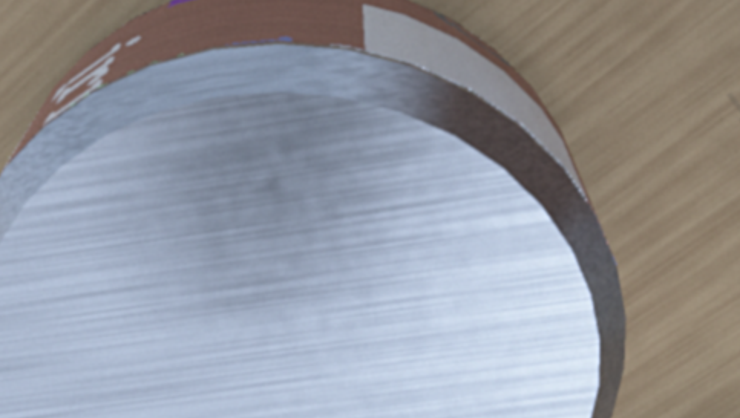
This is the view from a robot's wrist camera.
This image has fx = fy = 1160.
Estimate depth: the can at (291,296). Use centimeters. Leave out the unit.
Answer:
13.8
How far does the camera sit from the surface at (28,386), in centimeters? Leave out the unit.
Answer:
14.3
depth of the surface at (235,109)
Use centimeters. Leave out the unit.
Answer:
12.7
Distance from the surface at (498,250) to the can at (291,296), in centimeters? Leave out the unit.
Answer:
2.5
